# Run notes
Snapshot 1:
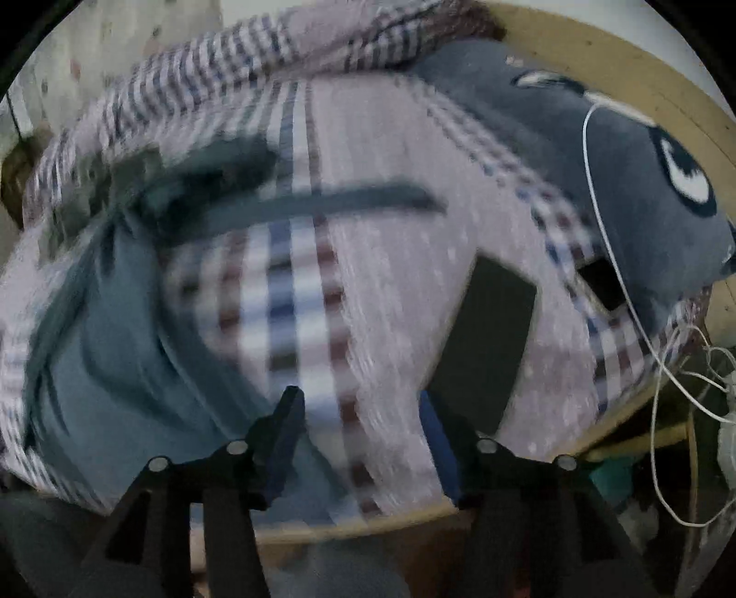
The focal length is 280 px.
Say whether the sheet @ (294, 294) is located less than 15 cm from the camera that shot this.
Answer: No
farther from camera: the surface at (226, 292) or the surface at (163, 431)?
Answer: The surface at (226, 292)
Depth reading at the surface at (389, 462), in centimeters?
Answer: 18.3 cm
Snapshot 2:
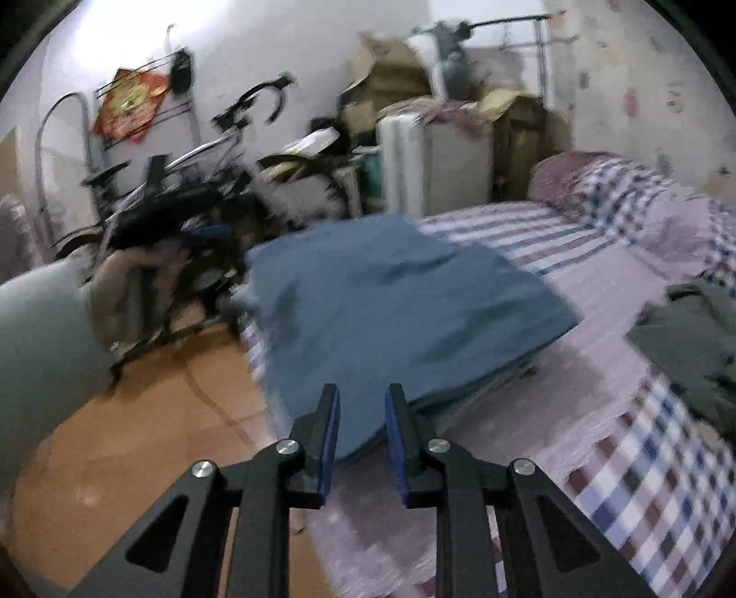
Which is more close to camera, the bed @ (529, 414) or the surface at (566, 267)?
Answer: The bed @ (529, 414)
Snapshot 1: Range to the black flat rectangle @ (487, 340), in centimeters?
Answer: 22.0 cm
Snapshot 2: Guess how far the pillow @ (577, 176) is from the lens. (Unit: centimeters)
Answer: 59.6 cm
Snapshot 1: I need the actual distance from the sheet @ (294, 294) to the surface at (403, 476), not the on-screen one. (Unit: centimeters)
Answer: 17.1 cm
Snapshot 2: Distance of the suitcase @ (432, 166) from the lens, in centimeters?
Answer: 90.4 cm
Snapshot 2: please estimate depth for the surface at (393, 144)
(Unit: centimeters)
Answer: 100.3 cm
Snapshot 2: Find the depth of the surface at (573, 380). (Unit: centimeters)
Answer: 24.4 cm
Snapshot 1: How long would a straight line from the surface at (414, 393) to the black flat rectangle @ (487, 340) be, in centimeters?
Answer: 7.7 cm
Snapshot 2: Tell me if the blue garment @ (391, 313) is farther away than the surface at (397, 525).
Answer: Yes
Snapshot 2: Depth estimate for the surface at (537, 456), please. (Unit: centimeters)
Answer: 19.3 cm
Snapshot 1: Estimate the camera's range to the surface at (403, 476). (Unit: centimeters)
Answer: 17.9 cm
